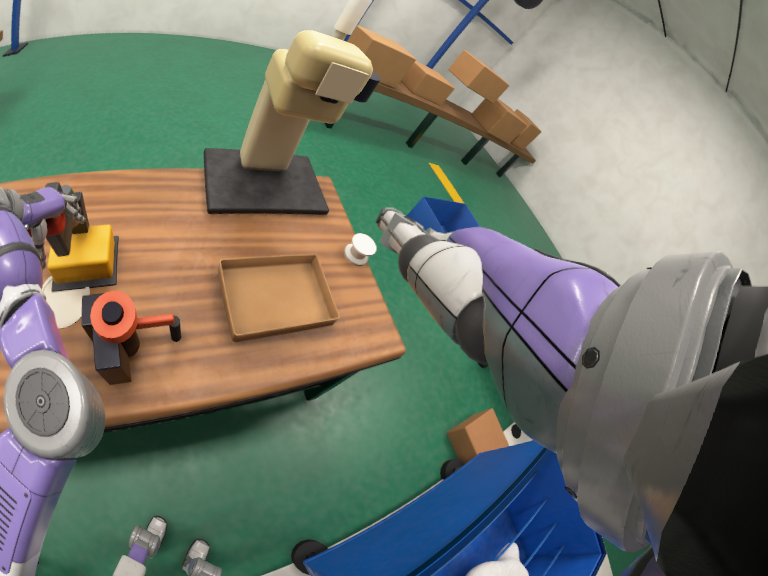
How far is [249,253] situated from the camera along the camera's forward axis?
86.3cm

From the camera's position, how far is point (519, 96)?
498.5 centimetres

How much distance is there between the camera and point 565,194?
4693mm

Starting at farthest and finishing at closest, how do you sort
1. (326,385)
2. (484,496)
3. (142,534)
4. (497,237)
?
(326,385), (484,496), (142,534), (497,237)

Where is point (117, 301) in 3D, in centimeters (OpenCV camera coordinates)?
(-51.6, 2.6, 45.2)

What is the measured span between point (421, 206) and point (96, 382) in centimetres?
239.8

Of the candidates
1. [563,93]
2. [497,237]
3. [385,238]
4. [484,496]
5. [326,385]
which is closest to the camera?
[497,237]

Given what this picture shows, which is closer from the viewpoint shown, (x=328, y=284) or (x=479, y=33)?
(x=328, y=284)

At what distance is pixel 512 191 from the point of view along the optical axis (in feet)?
17.036

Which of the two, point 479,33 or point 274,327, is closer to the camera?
point 274,327

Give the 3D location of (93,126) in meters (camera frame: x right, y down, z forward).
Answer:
(-2.239, -1.245, 1.430)

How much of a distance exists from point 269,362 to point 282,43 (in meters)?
4.915

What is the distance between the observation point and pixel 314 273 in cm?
94.8

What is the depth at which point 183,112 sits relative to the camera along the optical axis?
2.003 metres

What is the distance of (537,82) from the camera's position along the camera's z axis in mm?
4621

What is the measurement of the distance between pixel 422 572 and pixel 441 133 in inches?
215.07

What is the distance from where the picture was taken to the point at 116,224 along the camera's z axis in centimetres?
65.0

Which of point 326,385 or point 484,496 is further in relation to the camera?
point 326,385

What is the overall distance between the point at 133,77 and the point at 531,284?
3.696 meters

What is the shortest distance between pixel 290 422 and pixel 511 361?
1540 mm

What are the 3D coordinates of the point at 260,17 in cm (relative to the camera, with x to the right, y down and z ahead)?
(-172.9, -378.8, 298.0)

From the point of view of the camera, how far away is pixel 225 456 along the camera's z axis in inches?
44.44

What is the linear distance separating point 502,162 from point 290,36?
447.7 centimetres
